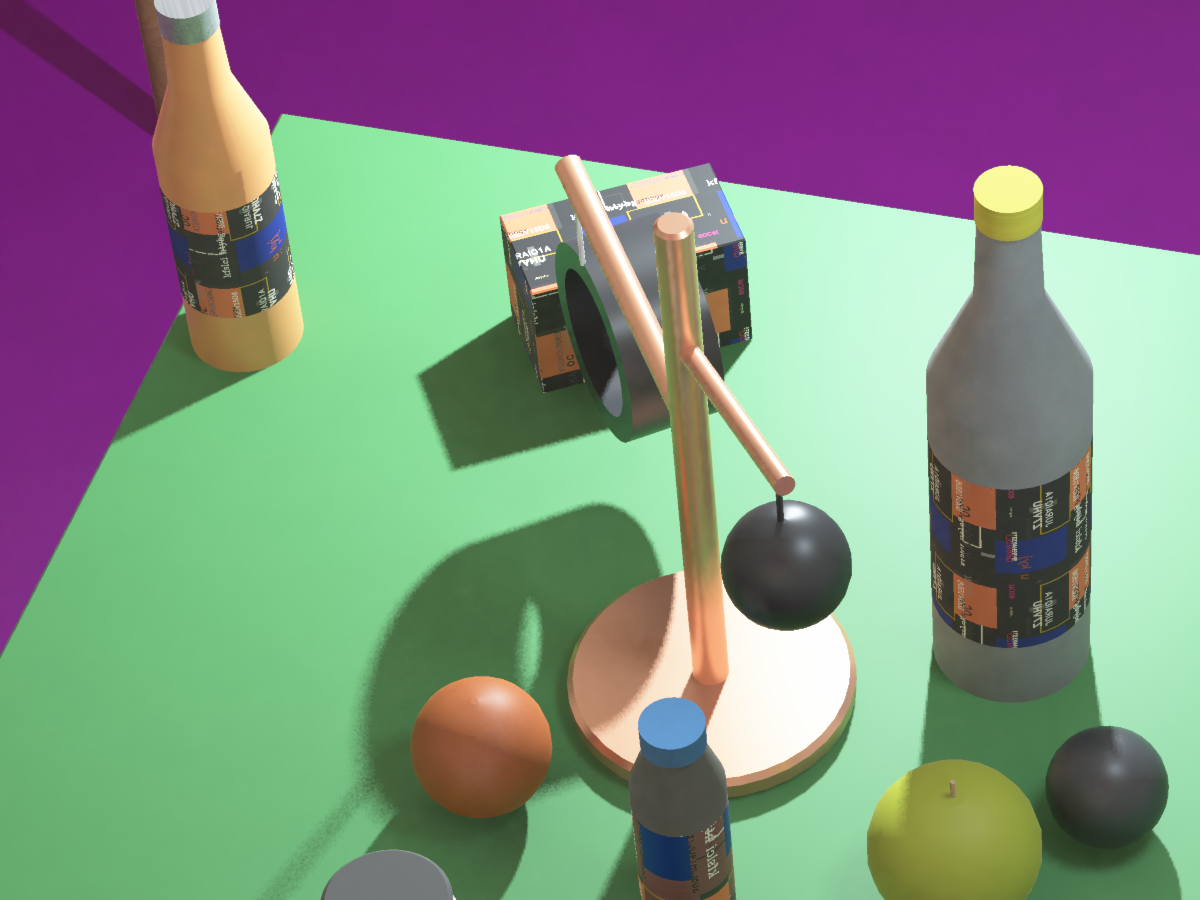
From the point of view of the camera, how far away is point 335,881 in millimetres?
1810

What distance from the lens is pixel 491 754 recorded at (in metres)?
1.979

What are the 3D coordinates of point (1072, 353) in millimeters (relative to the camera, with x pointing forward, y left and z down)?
(1919, -212, -43)

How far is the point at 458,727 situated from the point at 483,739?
0.043 feet

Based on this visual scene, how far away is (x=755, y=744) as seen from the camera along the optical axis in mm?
2026

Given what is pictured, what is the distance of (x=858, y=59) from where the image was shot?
10.978 ft

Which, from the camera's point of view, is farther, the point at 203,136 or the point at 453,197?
the point at 453,197

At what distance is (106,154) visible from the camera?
3.335m

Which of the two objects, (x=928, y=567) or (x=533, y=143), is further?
(x=533, y=143)

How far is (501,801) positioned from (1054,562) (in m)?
0.280

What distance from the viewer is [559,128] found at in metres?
3.317

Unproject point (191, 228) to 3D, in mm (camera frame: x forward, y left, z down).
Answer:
(2172, 207, -112)

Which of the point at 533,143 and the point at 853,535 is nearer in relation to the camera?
the point at 853,535

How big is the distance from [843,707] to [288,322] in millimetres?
391

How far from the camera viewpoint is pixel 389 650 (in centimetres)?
210.2

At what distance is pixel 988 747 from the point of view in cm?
203.2

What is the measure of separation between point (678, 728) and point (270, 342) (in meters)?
0.444
